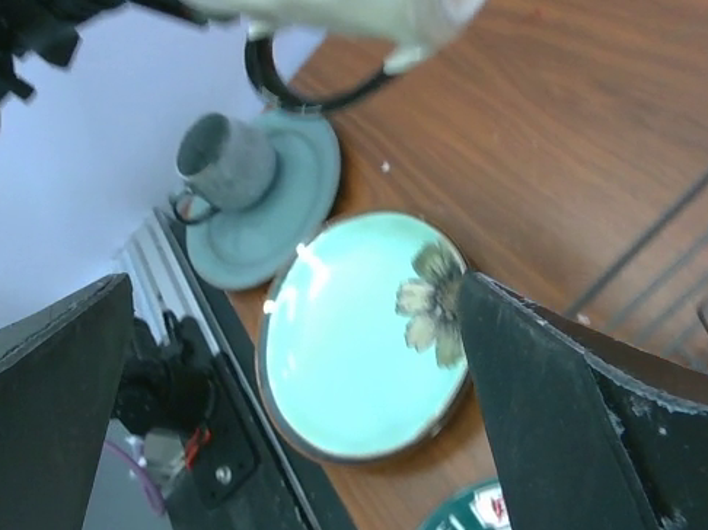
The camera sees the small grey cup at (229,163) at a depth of 58.9 cm.
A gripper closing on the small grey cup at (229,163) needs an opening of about 10.6 cm.
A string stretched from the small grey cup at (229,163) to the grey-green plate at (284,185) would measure 7.2 cm.
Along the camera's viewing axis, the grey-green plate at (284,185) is 63.0 cm out.
